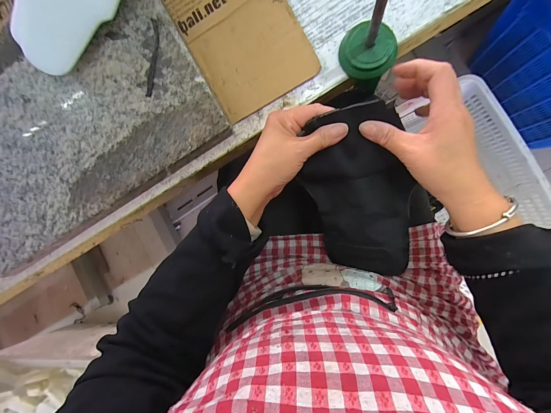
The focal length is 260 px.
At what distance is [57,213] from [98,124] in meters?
0.133

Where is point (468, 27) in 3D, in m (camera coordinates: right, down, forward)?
(0.690, -0.640, 0.941)

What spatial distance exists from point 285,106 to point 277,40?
79 mm

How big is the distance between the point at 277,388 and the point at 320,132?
0.234 meters

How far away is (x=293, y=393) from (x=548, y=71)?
996 millimetres

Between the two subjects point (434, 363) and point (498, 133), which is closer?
point (434, 363)

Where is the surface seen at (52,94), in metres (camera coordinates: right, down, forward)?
(-0.302, -0.152, 0.356)

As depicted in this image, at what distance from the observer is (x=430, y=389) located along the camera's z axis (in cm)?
15.5

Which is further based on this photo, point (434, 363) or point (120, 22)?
point (120, 22)

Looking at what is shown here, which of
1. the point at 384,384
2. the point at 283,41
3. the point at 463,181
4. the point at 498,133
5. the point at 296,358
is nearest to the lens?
the point at 384,384

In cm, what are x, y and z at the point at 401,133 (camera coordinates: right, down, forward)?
(12.8, -7.5, 26.8)

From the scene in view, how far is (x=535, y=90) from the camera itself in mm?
749

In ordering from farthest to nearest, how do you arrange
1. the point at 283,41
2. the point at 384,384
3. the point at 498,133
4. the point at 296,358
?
1. the point at 498,133
2. the point at 283,41
3. the point at 296,358
4. the point at 384,384

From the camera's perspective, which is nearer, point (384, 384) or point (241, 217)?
point (384, 384)

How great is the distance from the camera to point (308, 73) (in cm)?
31.4

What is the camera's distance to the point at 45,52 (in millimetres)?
319

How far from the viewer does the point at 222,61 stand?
1.090 ft

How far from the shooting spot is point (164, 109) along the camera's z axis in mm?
322

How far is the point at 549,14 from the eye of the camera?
58.5cm

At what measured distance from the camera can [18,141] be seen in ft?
1.200

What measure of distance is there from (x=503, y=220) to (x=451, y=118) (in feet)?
0.343

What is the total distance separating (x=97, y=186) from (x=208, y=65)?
0.213 meters

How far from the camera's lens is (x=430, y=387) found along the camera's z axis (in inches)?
6.14
